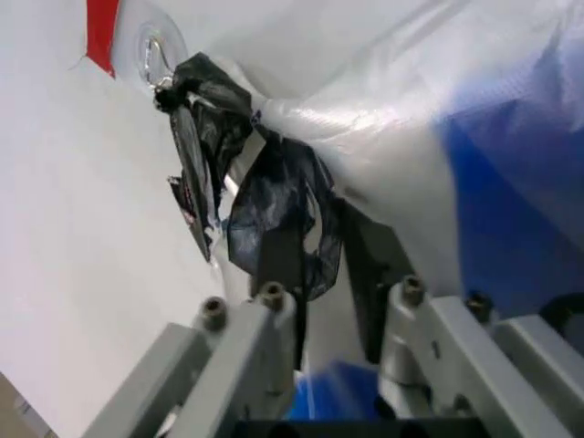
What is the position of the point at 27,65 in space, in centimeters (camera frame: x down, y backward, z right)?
(-9.2, -23.1, -20.6)

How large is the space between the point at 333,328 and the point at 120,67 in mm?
178

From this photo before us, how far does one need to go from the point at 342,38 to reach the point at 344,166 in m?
0.04

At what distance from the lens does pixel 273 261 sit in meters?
0.10

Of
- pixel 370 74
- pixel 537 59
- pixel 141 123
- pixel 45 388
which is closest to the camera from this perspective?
pixel 537 59

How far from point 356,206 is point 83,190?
0.25m

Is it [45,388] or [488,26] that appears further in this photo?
[45,388]

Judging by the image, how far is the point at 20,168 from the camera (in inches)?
11.52

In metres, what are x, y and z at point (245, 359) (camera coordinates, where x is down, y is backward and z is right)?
(0.024, -0.067, -0.010)

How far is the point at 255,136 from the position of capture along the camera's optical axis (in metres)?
0.12

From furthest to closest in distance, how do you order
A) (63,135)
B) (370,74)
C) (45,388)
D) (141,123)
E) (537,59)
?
(45,388) → (63,135) → (141,123) → (370,74) → (537,59)

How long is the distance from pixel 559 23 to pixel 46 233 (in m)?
0.42

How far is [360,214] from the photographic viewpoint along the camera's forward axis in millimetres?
117

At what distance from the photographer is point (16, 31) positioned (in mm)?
223

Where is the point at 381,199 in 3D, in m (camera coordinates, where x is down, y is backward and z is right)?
(-0.007, -0.129, 0.041)

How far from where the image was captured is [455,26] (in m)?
0.10

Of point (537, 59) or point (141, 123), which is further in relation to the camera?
point (141, 123)

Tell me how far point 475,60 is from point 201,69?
0.10 metres

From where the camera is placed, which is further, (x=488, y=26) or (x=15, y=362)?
(x=15, y=362)

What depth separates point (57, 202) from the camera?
0.28 metres

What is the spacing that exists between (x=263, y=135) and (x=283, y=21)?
1.55 inches

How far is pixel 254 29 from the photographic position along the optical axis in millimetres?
137

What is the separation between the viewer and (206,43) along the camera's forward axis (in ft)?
0.50
